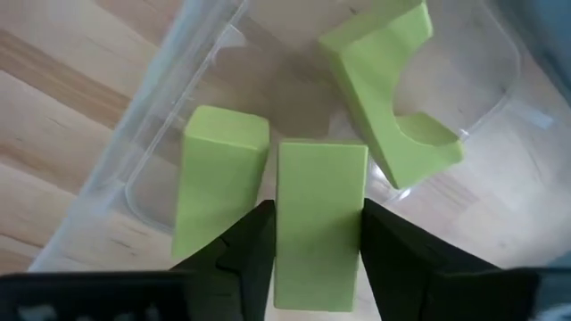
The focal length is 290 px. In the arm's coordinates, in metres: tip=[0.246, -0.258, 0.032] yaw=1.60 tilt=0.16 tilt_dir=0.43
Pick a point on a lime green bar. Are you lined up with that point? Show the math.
Lime green bar: pixel (318, 222)
Spot straight below the gripper: (319, 210)
Offset right in the picture ~ -0.002 m
Offset up in the picture ~ 0.004 m
Picture right, in the arm's axes = (cos(yaw), sin(yaw)) = (cos(1.60), sin(1.60)) = (-0.029, 1.000)
Picture up, in the arm's axes = (-sin(yaw), cos(yaw)) = (-1.000, -0.029)
Move = offset right * picture right + offset up * picture up = -0.002 * (-0.029, 1.000) + 0.004 * (-1.000, -0.029) = (-0.004, -0.002) m
New position = tip + move = (0.246, -0.258) + (-0.004, -0.002) = (0.242, -0.260) m
Length of the move = sqrt((-0.004)**2 + (-0.002)**2) = 0.004 m
Lined up (within 0.02 m)? 0.004 < 0.02, so yes
